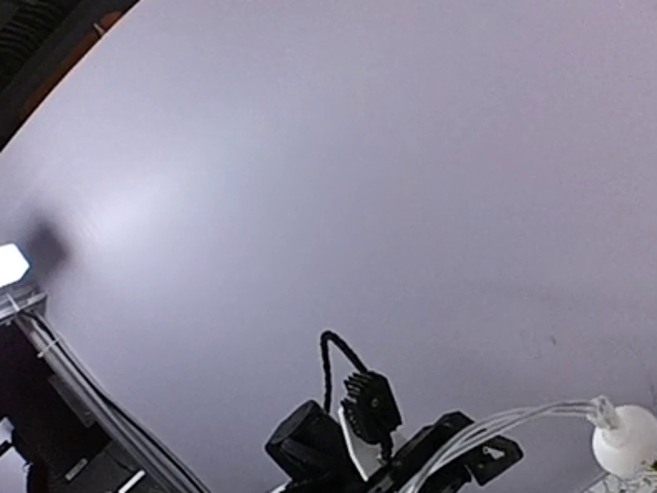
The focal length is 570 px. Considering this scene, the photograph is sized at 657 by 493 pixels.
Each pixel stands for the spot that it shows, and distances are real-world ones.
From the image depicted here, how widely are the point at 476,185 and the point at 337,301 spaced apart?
0.241 meters

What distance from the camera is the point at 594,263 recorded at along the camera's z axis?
71.7cm

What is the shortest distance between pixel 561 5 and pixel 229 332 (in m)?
0.640

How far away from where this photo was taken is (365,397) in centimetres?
40.8

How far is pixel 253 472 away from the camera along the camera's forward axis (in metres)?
0.817

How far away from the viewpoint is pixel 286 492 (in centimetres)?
55.4

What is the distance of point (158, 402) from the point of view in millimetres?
811

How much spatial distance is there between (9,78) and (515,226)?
3.040 m

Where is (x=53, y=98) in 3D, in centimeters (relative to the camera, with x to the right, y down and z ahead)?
(-40.5, -21.9, 75.0)

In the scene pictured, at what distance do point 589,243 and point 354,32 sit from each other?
1.385 feet

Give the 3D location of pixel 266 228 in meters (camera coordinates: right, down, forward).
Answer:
(-0.083, -0.024, 0.752)

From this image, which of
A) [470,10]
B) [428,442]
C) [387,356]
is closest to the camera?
[428,442]

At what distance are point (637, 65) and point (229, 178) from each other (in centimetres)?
57.8

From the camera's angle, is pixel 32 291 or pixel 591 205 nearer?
pixel 591 205

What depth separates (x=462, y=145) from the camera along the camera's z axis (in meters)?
0.710

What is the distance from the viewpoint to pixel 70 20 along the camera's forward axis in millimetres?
2560

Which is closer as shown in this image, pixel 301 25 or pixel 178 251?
pixel 301 25

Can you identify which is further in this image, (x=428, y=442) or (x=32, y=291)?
(x=32, y=291)

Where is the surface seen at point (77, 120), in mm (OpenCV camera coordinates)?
(-364, -184, 751)

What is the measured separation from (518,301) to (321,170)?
31.9 centimetres

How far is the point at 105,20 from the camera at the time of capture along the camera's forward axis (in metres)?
2.560

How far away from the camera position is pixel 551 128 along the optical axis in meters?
0.694

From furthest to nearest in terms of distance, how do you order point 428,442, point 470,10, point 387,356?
point 387,356
point 470,10
point 428,442
